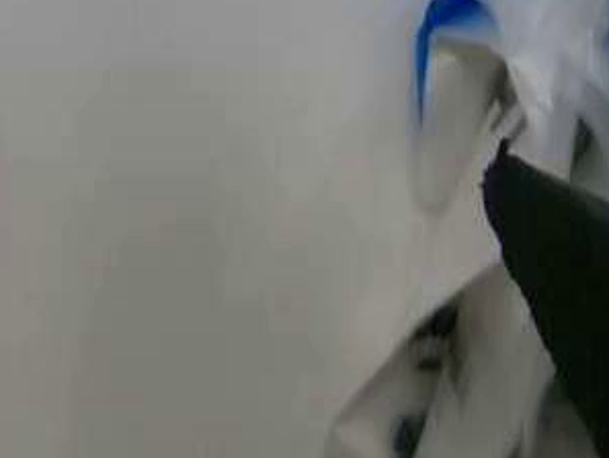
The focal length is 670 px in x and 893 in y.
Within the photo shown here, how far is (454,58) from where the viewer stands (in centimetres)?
43.3

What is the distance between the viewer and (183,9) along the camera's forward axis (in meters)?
0.427

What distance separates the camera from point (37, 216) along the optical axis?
45.1 cm

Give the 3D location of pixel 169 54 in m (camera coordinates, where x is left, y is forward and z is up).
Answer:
(0.090, 0.434, 0.087)

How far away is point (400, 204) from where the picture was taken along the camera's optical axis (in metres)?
0.484

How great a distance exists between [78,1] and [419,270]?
27.5 centimetres

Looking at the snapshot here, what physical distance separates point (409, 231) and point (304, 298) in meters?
0.081

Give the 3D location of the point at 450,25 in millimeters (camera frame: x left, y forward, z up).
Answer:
(-83, 412, 90)

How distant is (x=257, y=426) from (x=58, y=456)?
0.514 ft

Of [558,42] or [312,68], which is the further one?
[312,68]

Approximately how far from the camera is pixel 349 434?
0.493 meters

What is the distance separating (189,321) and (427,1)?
0.763 feet

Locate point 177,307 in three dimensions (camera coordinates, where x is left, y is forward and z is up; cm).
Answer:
(9.3, 48.3, -4.3)

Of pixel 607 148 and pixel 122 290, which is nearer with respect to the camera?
pixel 607 148

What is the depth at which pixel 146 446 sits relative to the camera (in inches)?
20.13

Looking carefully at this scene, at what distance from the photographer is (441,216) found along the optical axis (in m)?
0.485

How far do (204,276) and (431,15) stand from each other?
201 millimetres

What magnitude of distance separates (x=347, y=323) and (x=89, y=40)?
23.9 centimetres

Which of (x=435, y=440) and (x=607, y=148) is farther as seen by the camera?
(x=435, y=440)

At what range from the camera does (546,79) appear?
0.363m

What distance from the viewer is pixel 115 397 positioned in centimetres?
49.7
